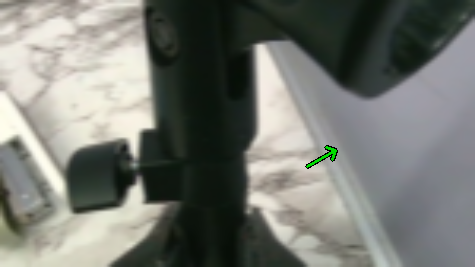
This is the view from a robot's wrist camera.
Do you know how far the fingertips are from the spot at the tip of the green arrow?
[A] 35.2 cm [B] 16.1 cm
B
